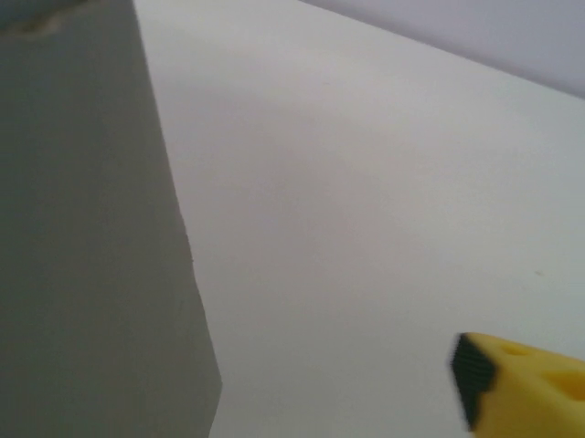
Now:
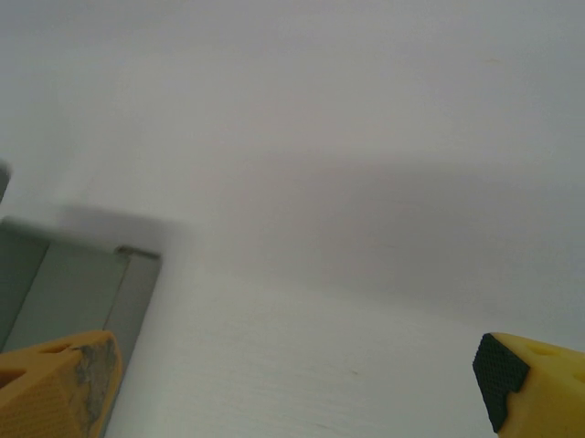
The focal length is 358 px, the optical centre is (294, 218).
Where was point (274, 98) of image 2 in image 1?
[339, 268]
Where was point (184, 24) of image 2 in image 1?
[229, 137]
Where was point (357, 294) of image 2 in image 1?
out of view
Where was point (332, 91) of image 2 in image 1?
[401, 276]
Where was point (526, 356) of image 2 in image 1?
on the gripper
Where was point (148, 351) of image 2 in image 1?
out of view
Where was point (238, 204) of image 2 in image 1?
[296, 412]
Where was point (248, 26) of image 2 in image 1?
[307, 165]
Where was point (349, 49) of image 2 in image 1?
[416, 228]
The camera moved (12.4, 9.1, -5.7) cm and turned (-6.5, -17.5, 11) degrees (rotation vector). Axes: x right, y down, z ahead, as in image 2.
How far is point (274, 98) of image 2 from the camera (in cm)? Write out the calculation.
In image 1: (339, 268)
Lens distortion: small
Corrected for the turn = (339, 268) rotated by (6.5, 17.5, -11) degrees = (463, 208)
Shift in x = 463 − 274 = 189 px
Pixels from centre = 463 − 294 = 169 px
Depth = (focal length × move right − pixels from centre × move ahead) ÷ shift = (358 × 12.4 − 169 × (-5.7)) ÷ 189 = (4439.2 − (-963.3)) ÷ 189 = 5402.5 ÷ 189 = 28.6 cm
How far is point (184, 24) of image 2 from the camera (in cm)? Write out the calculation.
In image 1: (229, 137)
Lens distortion: small
Corrected for the turn = (229, 137) rotated by (6.5, 17.5, -11) degrees = (320, 98)
Shift in x = 320 − 184 = 136 px
Pixels from centre = 320 − 294 = 26 px
Depth = (focal length × move right − pixels from centre × move ahead) ÷ shift = (358 × 12.4 − 26 × (-5.7)) ÷ 136 = (4439.2 − (-148.2)) ÷ 136 = 4587.4 ÷ 136 = 33.7 cm
